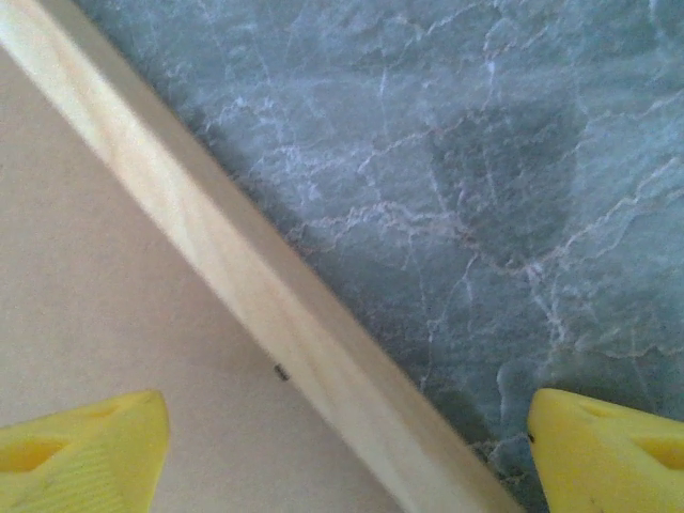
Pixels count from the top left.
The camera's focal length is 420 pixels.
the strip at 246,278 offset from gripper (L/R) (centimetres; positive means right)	-2.3
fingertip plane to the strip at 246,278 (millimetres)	13
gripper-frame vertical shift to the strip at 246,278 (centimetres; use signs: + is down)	-2.7
